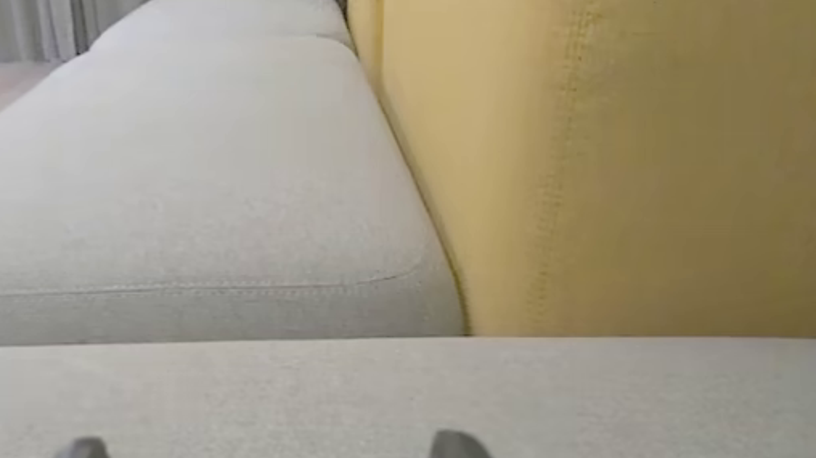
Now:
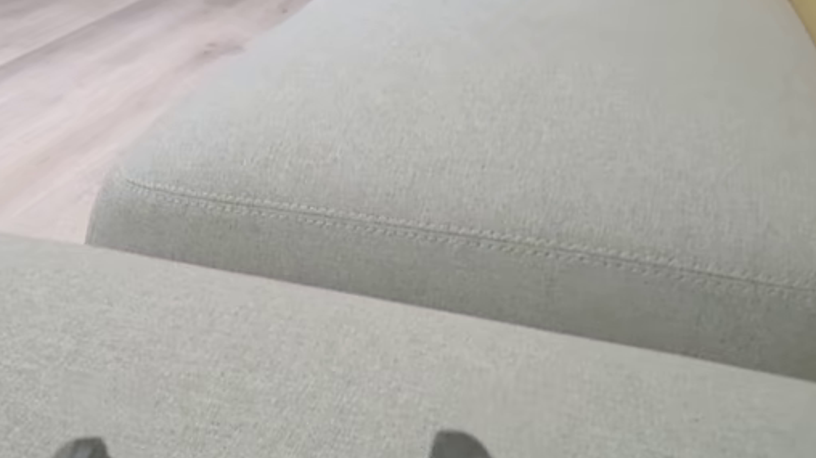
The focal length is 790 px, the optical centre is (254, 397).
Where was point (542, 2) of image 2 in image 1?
[166, 107]
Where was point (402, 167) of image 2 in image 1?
[51, 248]
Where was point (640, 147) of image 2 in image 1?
[231, 205]
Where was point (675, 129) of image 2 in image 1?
[258, 188]
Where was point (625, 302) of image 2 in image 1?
[234, 318]
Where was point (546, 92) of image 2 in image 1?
[162, 175]
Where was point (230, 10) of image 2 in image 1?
out of view
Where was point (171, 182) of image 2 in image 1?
out of view
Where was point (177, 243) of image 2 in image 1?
out of view
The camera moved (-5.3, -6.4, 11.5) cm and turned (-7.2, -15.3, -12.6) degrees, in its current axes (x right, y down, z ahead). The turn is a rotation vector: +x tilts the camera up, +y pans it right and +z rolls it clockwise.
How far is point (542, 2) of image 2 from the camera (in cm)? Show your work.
In image 1: (166, 107)
Lens distortion: small
Without the rotation = (166, 107) rotated by (7.2, 15.3, 12.6) degrees = (460, -7)
Shift in x = 460 − 542 = -82 px
Pixels from centre = 460 − 254 = 206 px
Depth = (focal length × move right − pixels from centre × move ahead) / shift = (790 × (-5.3) − 206 × 11.5) / (-82) = (-4187 − 2369) / (-82) = -6556 / (-82) = 80.0 cm
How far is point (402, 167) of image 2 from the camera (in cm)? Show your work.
In image 1: (51, 248)
Lens distortion: small
Without the rotation = (51, 248) rotated by (7.2, 15.3, 12.6) degrees = (310, 129)
Shift in x = 310 − 402 = -92 px
Pixels from centre = 310 − 254 = 56 px
Depth = (focal length × move right − pixels from centre × move ahead) / shift = (790 × (-5.3) − 56 × 11.5) / (-92) = (-4187 − 644) / (-92) = -4831 / (-92) = 52.5 cm
